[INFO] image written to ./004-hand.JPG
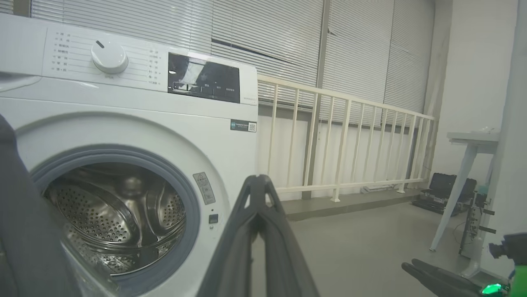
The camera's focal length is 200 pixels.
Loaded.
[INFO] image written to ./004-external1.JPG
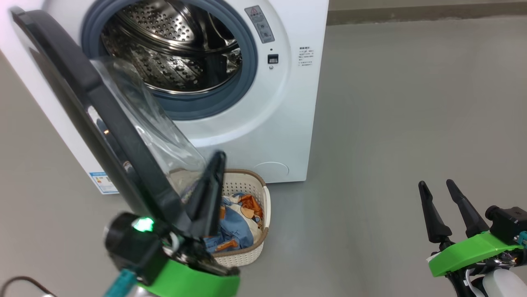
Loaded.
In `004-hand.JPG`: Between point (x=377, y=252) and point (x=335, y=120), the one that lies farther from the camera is point (x=335, y=120).
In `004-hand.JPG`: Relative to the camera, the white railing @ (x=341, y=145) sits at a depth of 1.77 m.
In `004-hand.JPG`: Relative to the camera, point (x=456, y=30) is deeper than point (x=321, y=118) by 0.46 m.
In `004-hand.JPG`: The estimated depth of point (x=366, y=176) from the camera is 2.00 m.
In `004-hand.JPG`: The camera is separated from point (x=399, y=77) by 2.12 m.
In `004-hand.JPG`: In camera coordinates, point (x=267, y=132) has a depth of 1.54 m.
